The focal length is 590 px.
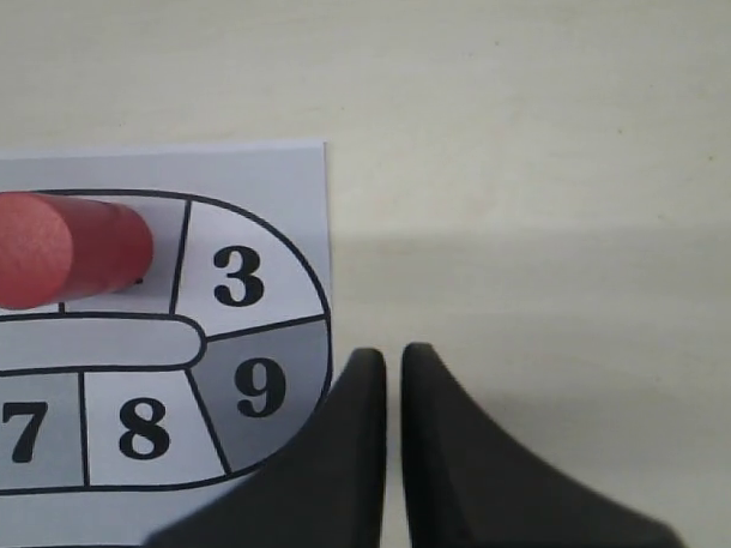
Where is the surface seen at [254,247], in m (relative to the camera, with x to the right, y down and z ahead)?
(-0.041, -0.010, 0.220)

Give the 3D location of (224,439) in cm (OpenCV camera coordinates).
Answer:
(-5.3, 6.2, 22.6)

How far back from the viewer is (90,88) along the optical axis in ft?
0.72

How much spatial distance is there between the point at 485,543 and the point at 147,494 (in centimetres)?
20.7

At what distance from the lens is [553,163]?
0.21 metres

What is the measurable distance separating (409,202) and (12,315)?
0.15 m

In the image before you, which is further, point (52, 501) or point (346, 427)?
point (52, 501)

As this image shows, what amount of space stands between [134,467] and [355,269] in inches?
4.41

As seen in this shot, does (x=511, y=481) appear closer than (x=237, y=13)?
Yes

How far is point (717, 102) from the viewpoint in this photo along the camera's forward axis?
210 millimetres

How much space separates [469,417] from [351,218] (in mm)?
139

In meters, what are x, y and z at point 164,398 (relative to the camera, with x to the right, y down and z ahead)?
(-0.075, 0.047, 0.226)

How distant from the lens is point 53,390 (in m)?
0.23

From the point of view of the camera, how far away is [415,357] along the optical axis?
11.0 centimetres

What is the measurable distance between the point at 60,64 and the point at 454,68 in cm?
14.5

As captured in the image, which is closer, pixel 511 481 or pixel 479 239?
pixel 511 481

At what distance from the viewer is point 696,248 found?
0.21m

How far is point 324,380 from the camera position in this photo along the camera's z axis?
0.731 ft

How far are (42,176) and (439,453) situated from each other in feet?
0.67

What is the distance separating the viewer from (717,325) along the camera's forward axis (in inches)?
8.47

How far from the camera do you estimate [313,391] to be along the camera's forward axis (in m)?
0.22
